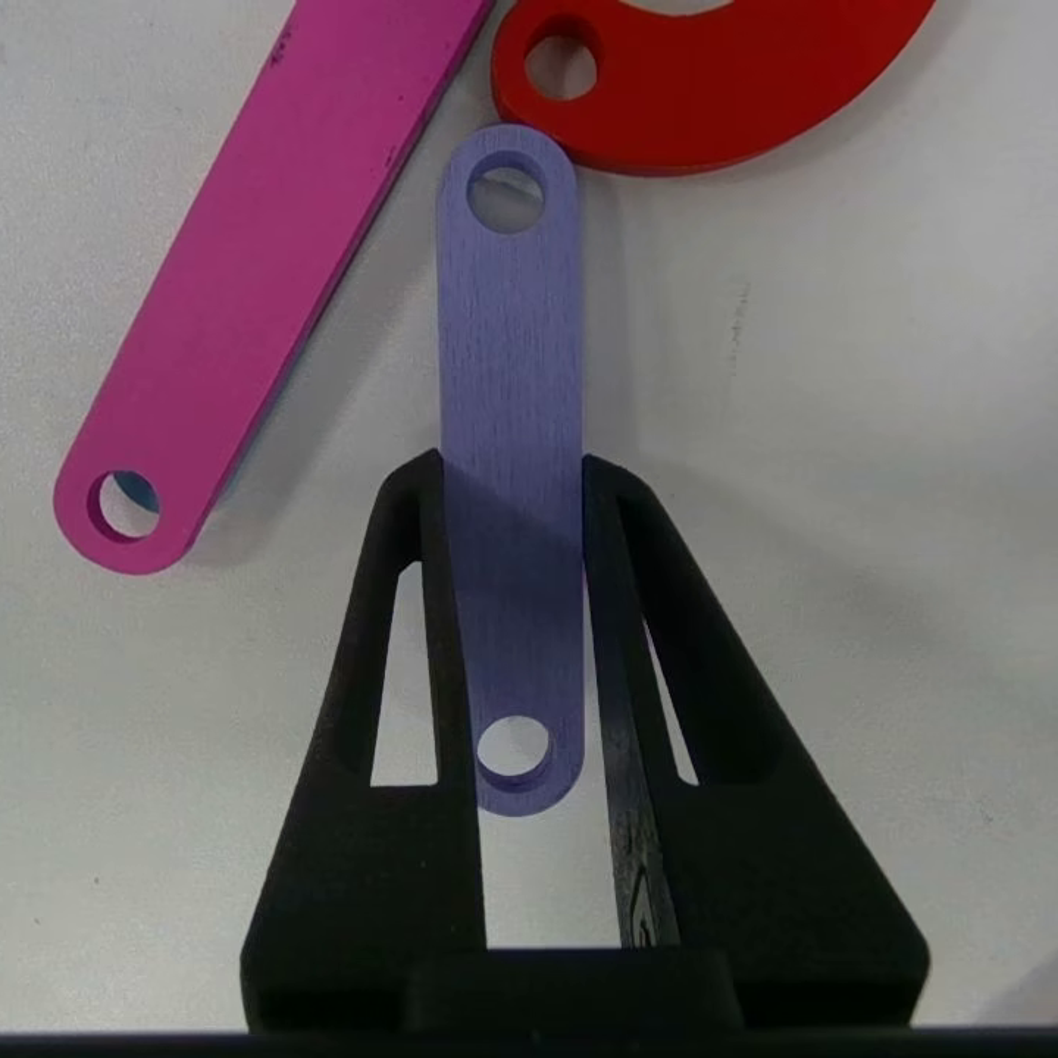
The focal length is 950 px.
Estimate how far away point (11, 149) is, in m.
0.128
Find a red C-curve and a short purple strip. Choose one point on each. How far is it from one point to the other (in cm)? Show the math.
Red C-curve: pixel (716, 74), depth ≈ 11.8 cm
Short purple strip: pixel (509, 338), depth ≈ 11.3 cm
Offset in the image plane ≈ 4.3 cm
Depth offset = 11.8 - 11.3 = 0.5 cm
Distance = sqrt(offset in the image plane^2 + depth offset^2) = sqrt(4.3^2 + 0.5^2) = 4.3 cm
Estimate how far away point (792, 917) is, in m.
0.068
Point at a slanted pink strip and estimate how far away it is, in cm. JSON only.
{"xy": [260, 278], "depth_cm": 12.2}
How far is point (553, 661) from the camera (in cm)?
12.0
